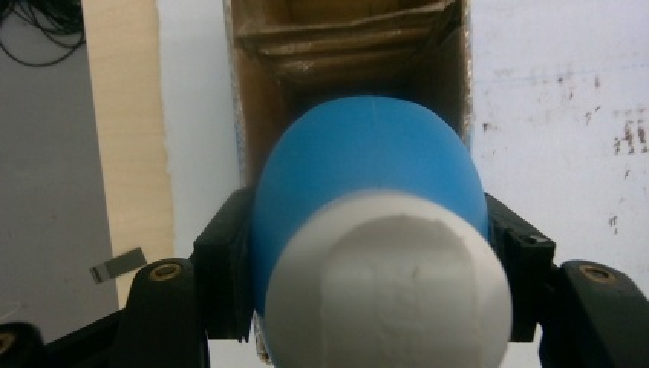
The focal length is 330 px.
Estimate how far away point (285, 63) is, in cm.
20.6
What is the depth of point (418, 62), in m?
0.207
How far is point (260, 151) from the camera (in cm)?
17.1
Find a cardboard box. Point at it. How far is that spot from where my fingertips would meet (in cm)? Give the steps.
Where the fingertips would meet: pixel (353, 206), depth ≈ 11.4 cm
Cardboard box: pixel (320, 49), depth ≈ 18.6 cm
Forward = object depth - fingertip depth = 18.6 - 11.4 = 7.2 cm
Right of the fingertips ≈ -1.2 cm
Down from the fingertips ≈ -8.3 cm
Distance = sqrt(forward^2 + right^2 + down^2) = sqrt(7.2^2 + (-1.2)^2 + (-8.3)^2) = 11.1 cm
